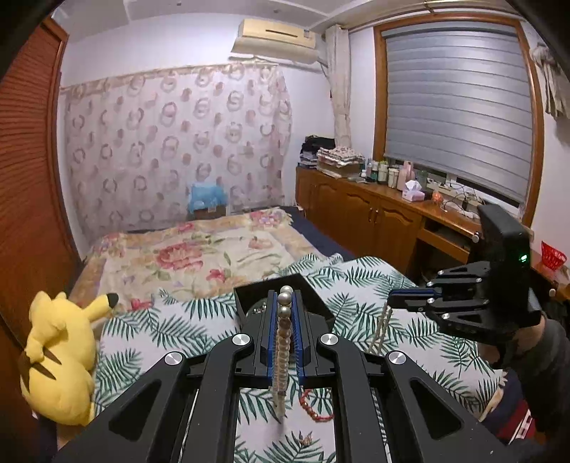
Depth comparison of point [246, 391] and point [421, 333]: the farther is point [421, 333].
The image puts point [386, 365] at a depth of 6.4 centimetres.
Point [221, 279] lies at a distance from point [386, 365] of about 91.2 centimetres.
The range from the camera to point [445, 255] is 117.8 centimetres.
